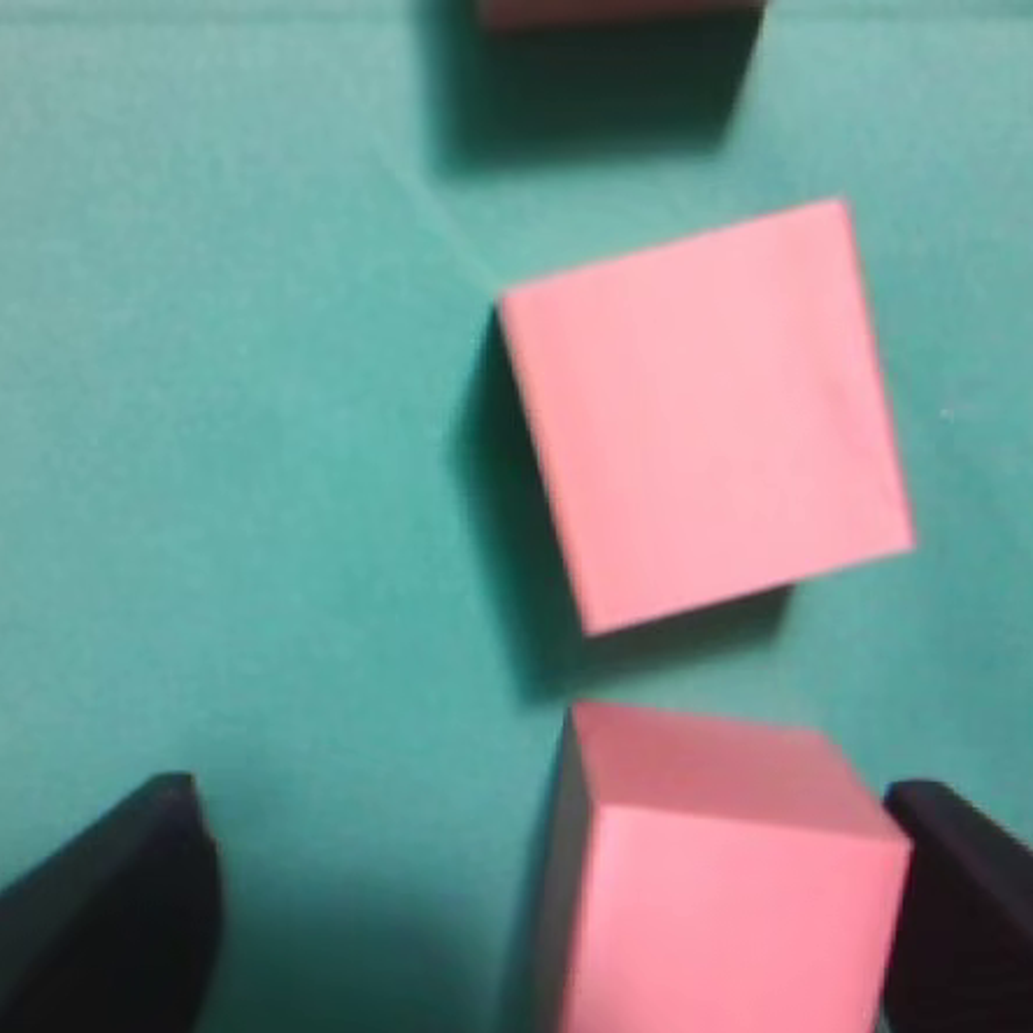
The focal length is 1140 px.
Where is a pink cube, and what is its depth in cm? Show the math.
Location: (701, 389)
Edges: (669, 244), (760, 589)
Apparent size = sqrt((760 - 669)^2 + (589 - 244)^2) = 357 px
Physical size ≈ 3.1 cm
Depth = focal length * physical size / apparent size = 1140 * 3.1 / 357 = 9.9 cm
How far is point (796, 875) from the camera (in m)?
0.11
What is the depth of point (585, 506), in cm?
9.9
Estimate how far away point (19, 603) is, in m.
0.13
